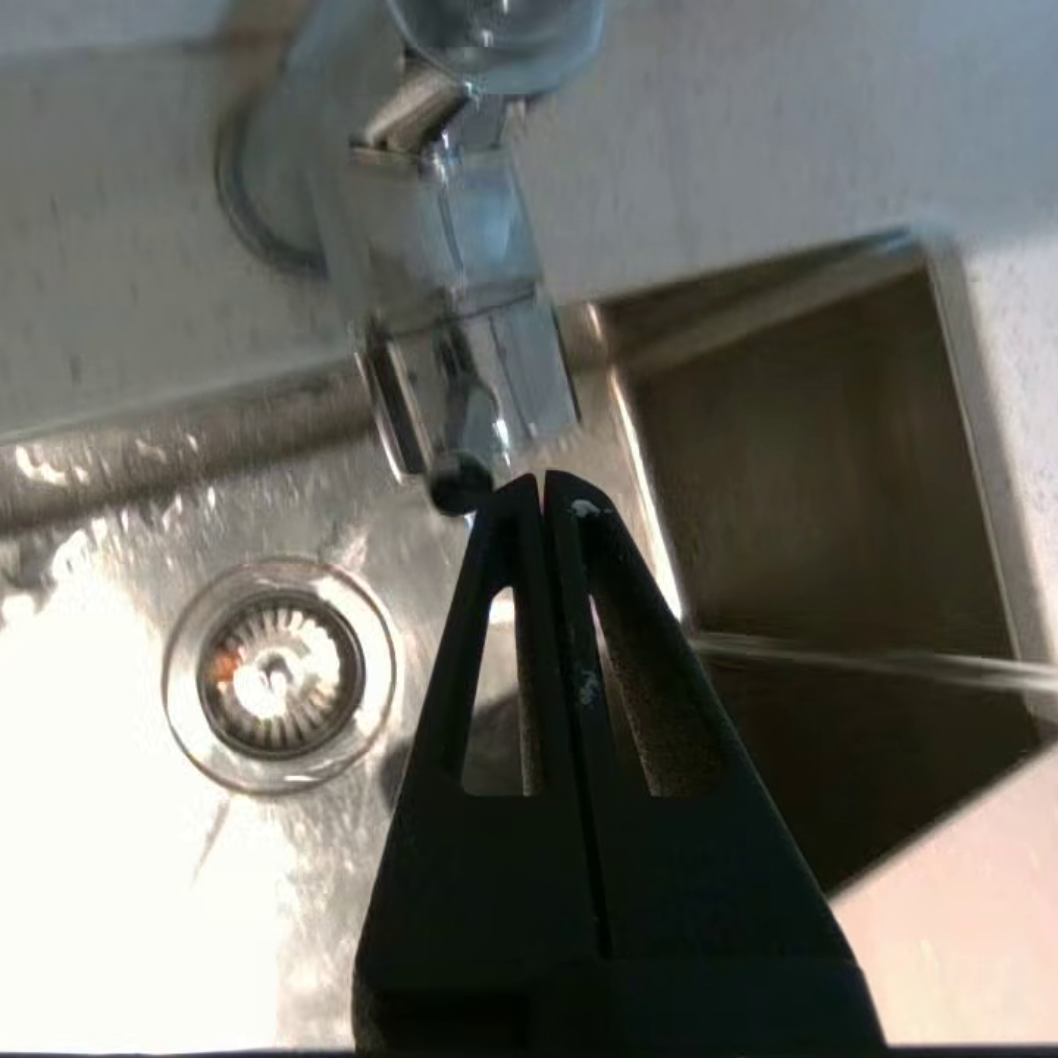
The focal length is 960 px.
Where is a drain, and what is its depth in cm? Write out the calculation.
Location: (278, 673)
Edges: (279, 560), (279, 791)
Span in pixels = 791 - 560 = 231 px
True span ≈ 11.8 cm
Depth = focal length * true span / span in pixels = 960 * 11.8 / 231 = 49.0 cm
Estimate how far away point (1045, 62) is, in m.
0.378
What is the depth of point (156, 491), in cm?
45.9
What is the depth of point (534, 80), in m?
0.164
